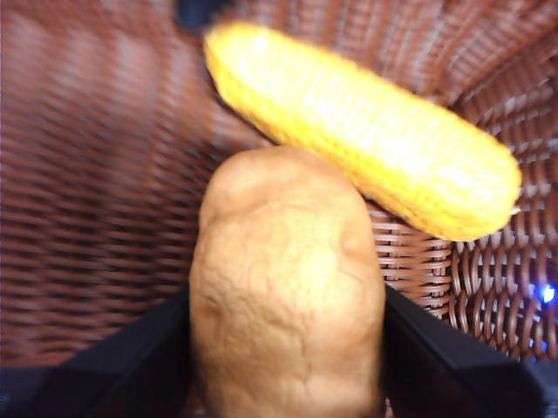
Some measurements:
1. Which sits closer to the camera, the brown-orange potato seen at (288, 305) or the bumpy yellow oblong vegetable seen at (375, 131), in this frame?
The brown-orange potato
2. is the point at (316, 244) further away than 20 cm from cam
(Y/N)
N
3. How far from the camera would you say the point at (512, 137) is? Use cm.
17.2 cm
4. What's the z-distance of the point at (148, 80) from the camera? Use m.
0.167 m
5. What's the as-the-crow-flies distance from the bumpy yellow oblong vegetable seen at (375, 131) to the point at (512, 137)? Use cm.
6.8 cm
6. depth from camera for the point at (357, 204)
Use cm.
10.4 cm
